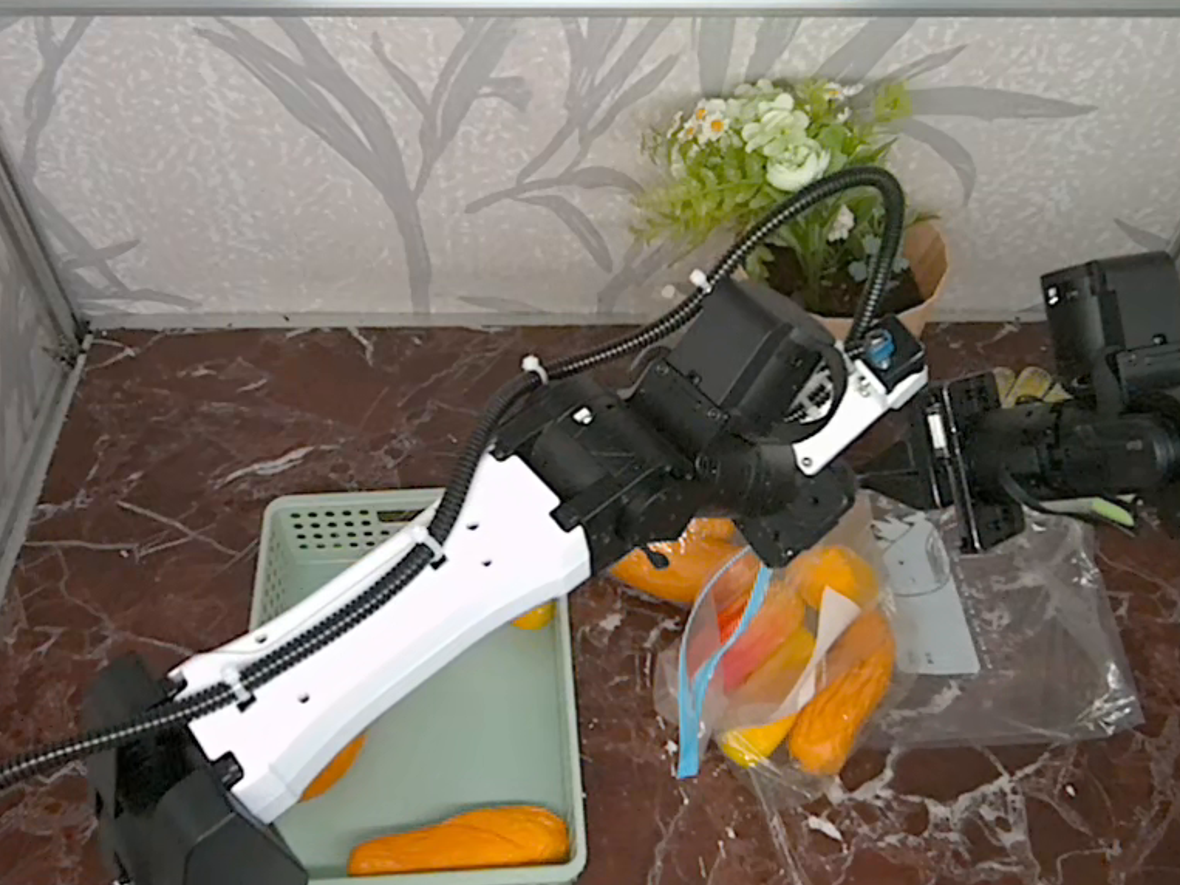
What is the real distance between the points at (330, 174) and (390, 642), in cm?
75.6
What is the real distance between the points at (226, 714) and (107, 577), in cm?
65.3
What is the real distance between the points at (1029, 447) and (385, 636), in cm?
37.5
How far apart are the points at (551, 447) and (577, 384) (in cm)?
3.9
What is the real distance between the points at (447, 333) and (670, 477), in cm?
74.1
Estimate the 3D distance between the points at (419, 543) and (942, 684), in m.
0.639
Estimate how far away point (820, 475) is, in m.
0.638
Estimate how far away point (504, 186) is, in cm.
114.6
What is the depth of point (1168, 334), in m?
0.581
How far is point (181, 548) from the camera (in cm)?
105.4
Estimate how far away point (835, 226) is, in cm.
103.3
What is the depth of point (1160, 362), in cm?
57.9
